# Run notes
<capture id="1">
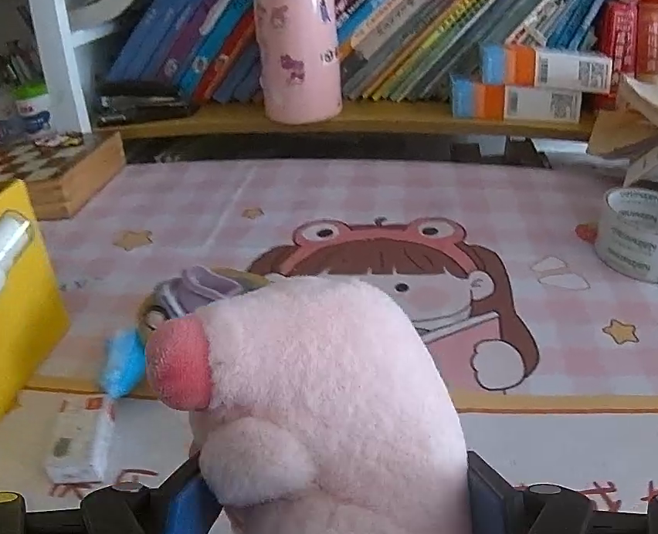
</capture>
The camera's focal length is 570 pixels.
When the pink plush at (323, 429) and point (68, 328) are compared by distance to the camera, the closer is the pink plush at (323, 429).
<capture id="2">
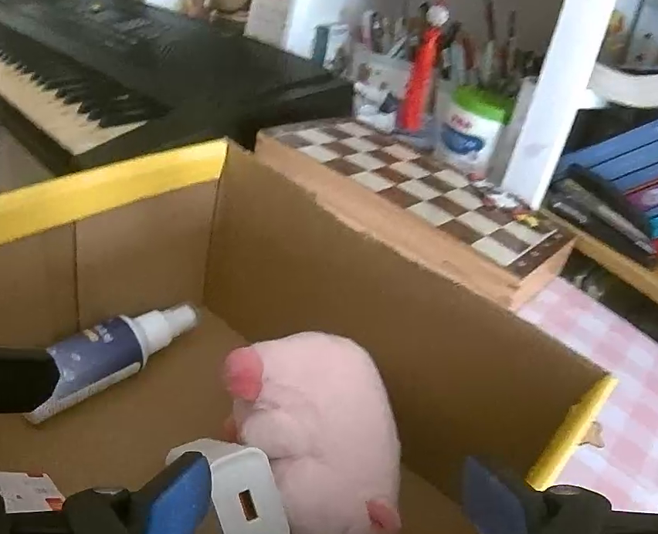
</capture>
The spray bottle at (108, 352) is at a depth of twenty-eight centimetres.
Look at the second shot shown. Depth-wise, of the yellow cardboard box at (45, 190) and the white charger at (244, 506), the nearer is the white charger.
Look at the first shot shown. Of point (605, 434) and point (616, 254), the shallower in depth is point (605, 434).
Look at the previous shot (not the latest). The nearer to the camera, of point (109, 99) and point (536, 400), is point (536, 400).
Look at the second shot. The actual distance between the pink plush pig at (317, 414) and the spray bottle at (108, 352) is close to twelve centimetres.
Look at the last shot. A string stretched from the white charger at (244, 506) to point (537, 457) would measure thirteen centimetres.
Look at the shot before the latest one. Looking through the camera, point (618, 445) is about twenty-seven centimetres away.
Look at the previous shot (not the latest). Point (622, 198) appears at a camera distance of forty-three centimetres.
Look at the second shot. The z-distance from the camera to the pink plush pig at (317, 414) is twenty-two centimetres.
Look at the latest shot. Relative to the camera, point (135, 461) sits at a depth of twenty-six centimetres.
